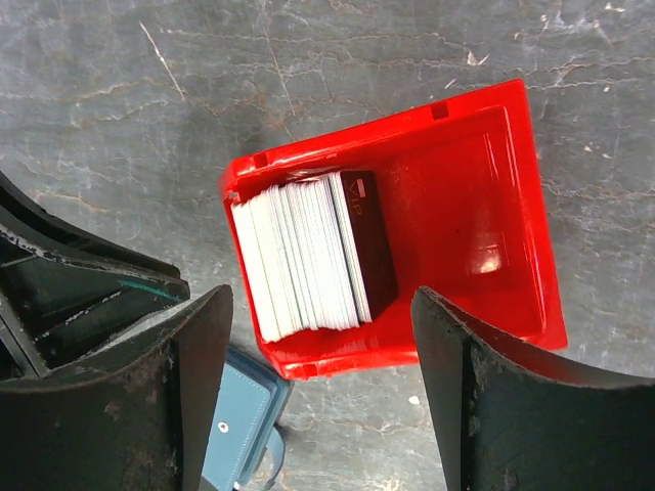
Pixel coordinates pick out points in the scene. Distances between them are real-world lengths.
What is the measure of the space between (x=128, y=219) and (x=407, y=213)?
227 mm

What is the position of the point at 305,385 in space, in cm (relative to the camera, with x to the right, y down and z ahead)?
(-1.5, 10.5, 30.5)

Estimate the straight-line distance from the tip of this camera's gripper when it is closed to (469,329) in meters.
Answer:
0.064

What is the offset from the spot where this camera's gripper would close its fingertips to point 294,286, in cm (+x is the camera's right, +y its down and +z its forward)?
(-1.6, 0.6, 8.4)

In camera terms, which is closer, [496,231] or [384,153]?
[384,153]

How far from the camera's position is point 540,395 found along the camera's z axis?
6.1 cm

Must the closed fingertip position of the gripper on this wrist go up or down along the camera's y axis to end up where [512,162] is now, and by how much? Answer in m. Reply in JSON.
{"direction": "up", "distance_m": 0.054}

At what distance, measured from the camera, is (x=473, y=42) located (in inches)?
9.32

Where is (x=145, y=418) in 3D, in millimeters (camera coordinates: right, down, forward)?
(-35, 34, 77)

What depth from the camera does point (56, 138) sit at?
1.110 feet

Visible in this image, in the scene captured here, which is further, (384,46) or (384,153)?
(384,46)

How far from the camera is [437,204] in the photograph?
0.254 m

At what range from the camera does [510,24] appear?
0.754 feet

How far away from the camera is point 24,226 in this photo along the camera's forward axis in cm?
17.9

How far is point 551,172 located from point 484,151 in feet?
0.131

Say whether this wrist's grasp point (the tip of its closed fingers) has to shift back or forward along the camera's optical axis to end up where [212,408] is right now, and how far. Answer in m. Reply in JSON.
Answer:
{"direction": "back", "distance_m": 0.028}

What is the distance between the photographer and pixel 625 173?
22.5 centimetres

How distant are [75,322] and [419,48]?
9.92 inches

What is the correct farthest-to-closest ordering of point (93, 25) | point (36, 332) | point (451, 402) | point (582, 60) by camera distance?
point (93, 25)
point (582, 60)
point (36, 332)
point (451, 402)

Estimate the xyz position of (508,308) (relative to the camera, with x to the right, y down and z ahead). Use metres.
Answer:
(0.098, 0.033, 0.215)

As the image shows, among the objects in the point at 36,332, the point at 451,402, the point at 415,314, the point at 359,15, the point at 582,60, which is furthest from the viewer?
the point at 359,15

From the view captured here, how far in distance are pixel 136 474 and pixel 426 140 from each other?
0.196m

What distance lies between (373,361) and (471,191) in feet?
0.399

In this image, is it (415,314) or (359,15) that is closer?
(415,314)

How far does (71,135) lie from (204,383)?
0.313 meters

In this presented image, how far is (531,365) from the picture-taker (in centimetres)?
7.6

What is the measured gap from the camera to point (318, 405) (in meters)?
0.304
